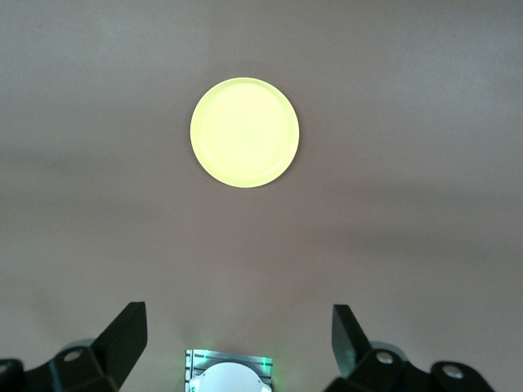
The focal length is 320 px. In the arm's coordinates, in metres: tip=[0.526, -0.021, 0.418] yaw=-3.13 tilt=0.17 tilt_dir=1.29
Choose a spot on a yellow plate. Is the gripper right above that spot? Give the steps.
Yellow plate: pixel (243, 122)
Where the gripper would land: (266, 166)
Offset right in the picture ≈ -0.038 m
Offset up in the picture ≈ 0.076 m
Picture right, in the arm's axes = (cos(yaw), sin(yaw)) = (cos(-3.13), sin(-3.13)) = (-1.000, -0.012)
Picture up, in the arm's axes = (-sin(yaw), cos(yaw)) = (0.012, -1.000)
Move = offset right · picture right + offset up · picture up = -0.038 · (-1.000, -0.012) + 0.076 · (0.012, -1.000) = (0.039, -0.076) m
Target = tip + move = (0.526, -0.021) + (0.039, -0.076) = (0.565, -0.097) m
Length of the move = √(0.039² + (-0.076)²) = 0.085 m
Lined up (within 0.02 m)? 0.085 ≥ 0.02, so no
